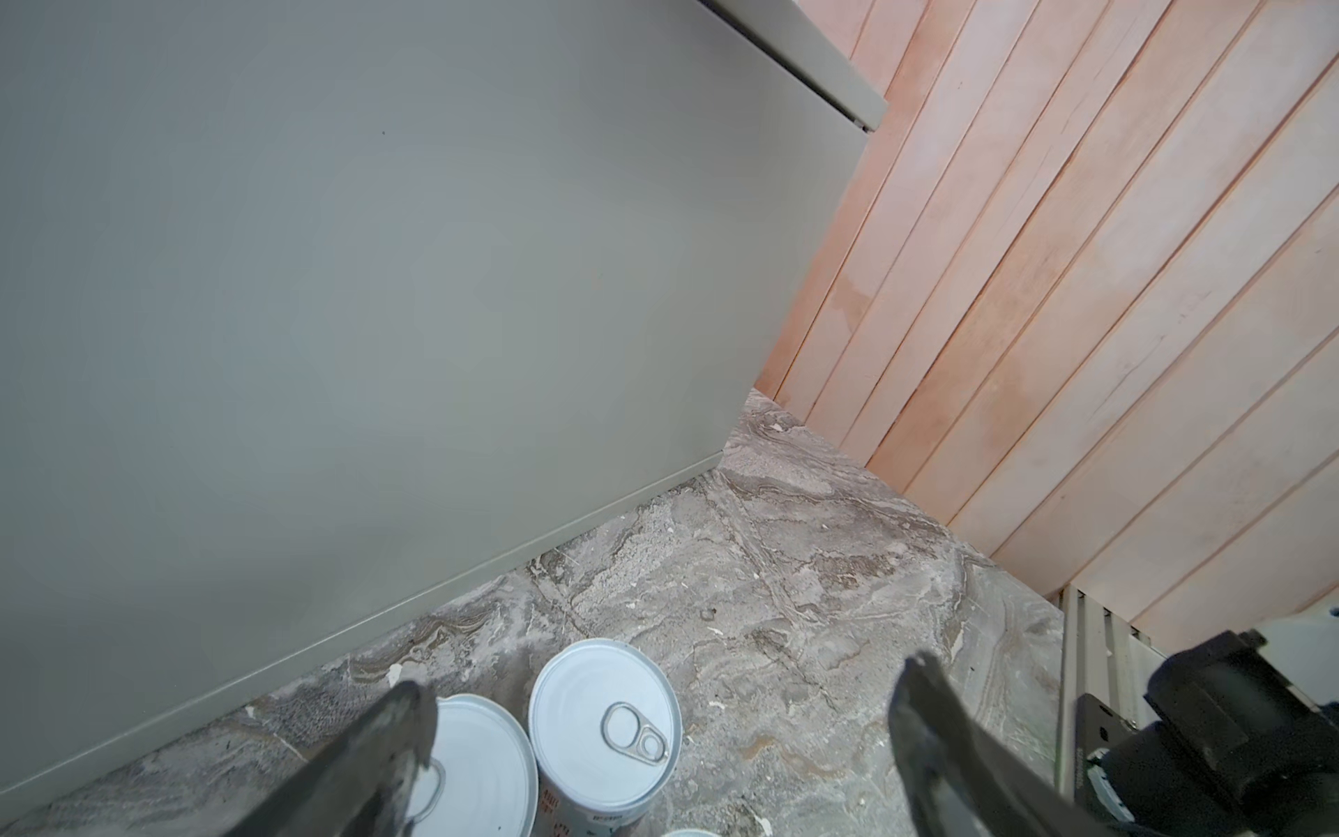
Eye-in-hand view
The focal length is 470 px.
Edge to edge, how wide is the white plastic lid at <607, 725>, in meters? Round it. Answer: roughly 0.07 m
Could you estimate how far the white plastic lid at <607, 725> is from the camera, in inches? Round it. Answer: roughly 9 in
